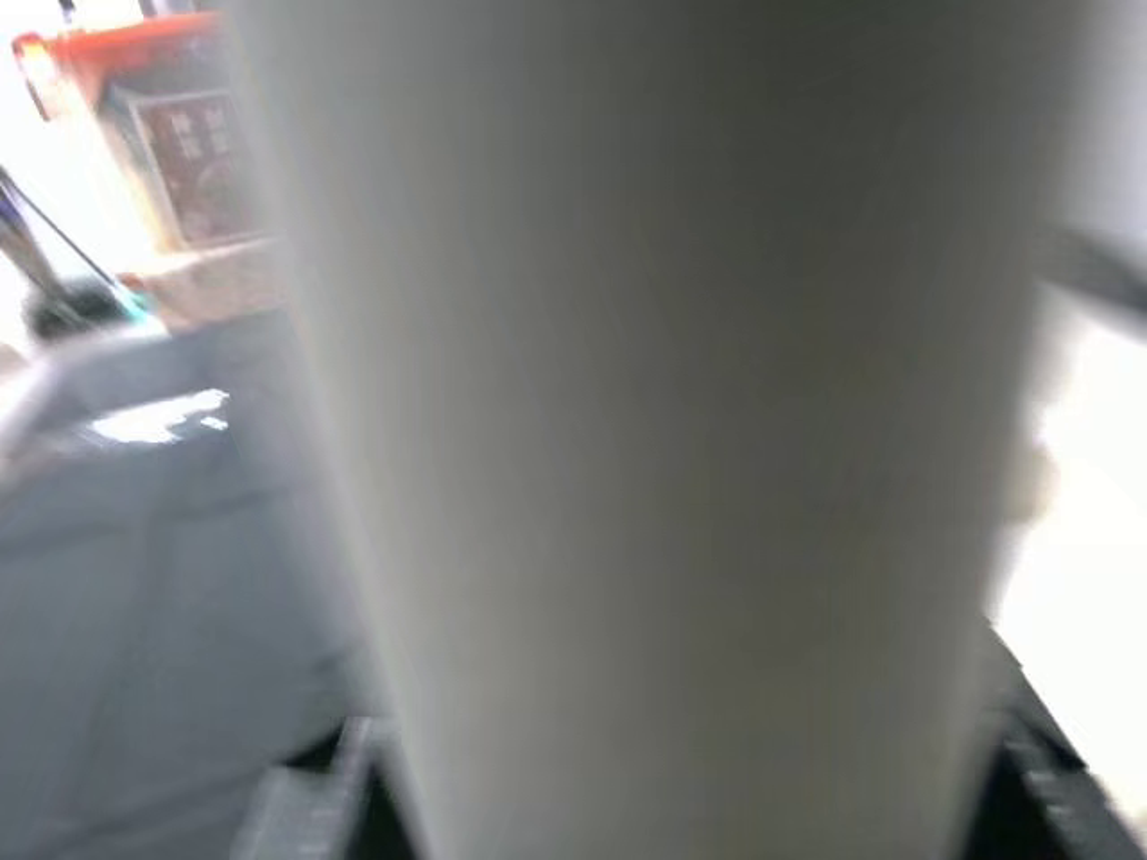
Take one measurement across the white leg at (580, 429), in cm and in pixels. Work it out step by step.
Physical span ≈ 4.6 cm
Edges: (328, 429), (1011, 429)
Apparent span = 1011 - 328 = 683 px
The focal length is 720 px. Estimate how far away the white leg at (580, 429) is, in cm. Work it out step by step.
Distance from the camera = focal length · physical span / apparent span = 720 · 4.6 / 683 = 4.8 cm
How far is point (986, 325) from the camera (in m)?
0.043
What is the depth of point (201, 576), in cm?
35.4
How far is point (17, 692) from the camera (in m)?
0.302
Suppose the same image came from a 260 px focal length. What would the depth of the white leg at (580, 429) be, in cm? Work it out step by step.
Distance from the camera = focal length · physical span / apparent span = 260 · 4.6 / 683 = 1.8 cm
